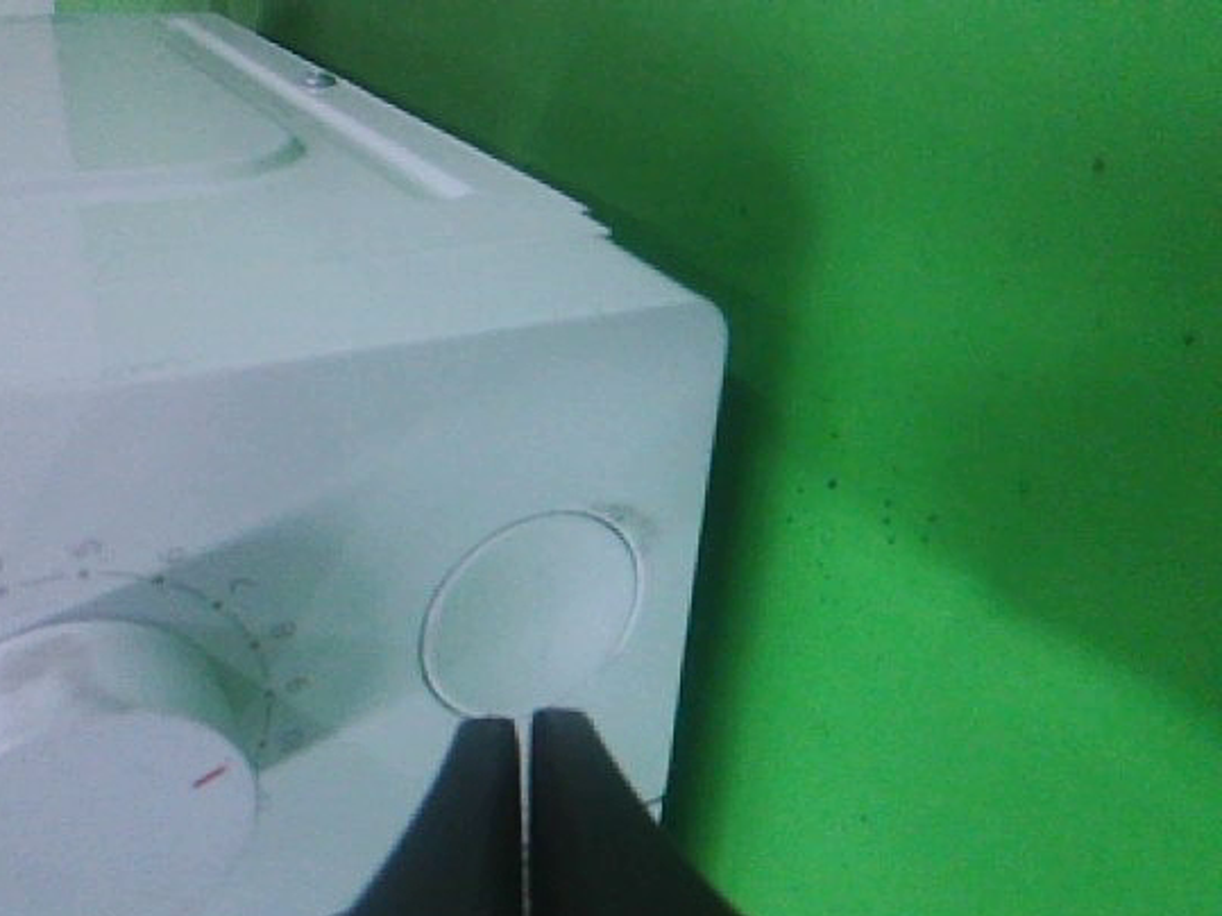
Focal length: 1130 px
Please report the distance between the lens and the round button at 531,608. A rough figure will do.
0.16 meters.
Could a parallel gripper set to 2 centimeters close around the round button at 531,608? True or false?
False.
